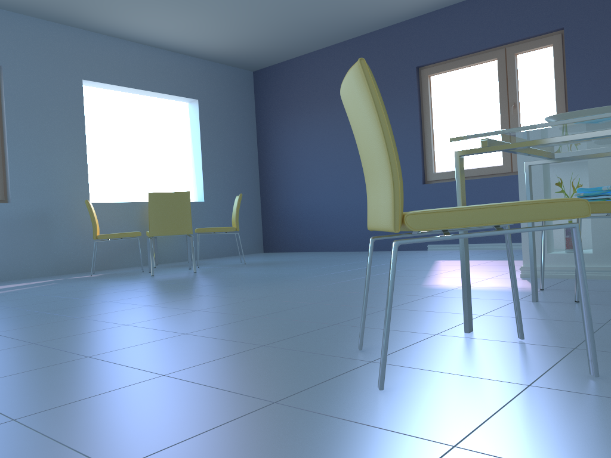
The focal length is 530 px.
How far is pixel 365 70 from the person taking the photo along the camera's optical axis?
1110mm

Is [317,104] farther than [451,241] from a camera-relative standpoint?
Yes

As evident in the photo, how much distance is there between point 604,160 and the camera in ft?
8.55

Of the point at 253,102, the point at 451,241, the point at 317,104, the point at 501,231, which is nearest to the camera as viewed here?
the point at 501,231

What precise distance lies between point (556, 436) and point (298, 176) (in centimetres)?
610

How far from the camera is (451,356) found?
1351mm

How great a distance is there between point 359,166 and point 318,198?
732mm

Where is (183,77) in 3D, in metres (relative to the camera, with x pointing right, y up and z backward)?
(-1.47, 1.84, -6.40)

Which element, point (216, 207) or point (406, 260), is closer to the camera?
point (406, 260)

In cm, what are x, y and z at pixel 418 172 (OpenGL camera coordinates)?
(122, 61, -571)

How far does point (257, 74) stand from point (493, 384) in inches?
263

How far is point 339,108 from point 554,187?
3.63m

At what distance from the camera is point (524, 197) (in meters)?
2.86

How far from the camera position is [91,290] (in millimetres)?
3523

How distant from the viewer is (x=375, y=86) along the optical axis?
111 centimetres

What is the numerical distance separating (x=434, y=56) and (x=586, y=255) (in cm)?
345

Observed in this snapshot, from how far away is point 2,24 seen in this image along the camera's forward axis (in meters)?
4.88

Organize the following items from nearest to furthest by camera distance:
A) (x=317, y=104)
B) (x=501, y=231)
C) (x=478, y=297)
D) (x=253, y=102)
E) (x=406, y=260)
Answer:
(x=501, y=231), (x=478, y=297), (x=406, y=260), (x=317, y=104), (x=253, y=102)

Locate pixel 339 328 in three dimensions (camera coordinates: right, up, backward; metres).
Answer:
(0.12, -0.34, -1.78)

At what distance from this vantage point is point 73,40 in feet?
17.6

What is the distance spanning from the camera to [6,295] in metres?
3.53

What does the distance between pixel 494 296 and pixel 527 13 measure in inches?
146

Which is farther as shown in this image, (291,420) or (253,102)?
(253,102)
